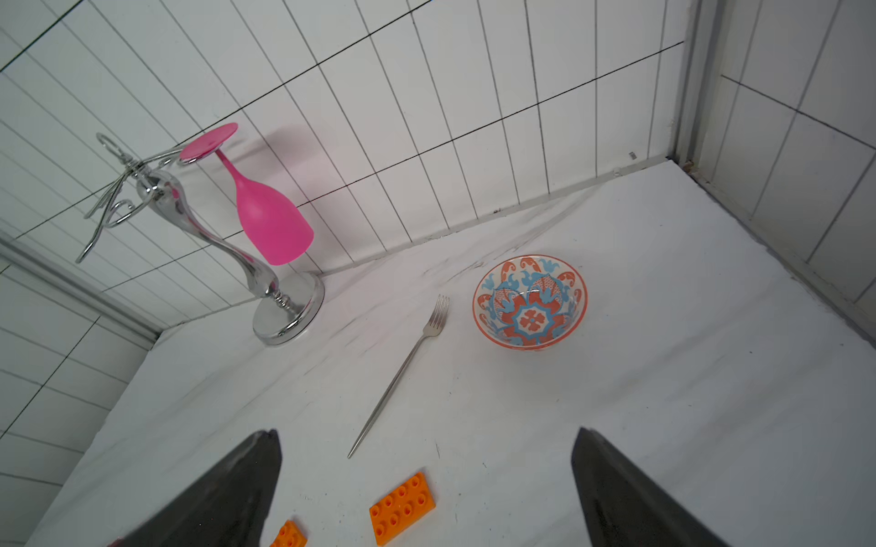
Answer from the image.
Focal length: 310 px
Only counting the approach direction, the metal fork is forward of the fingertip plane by 299 mm.
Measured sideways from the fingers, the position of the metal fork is 7 mm right.
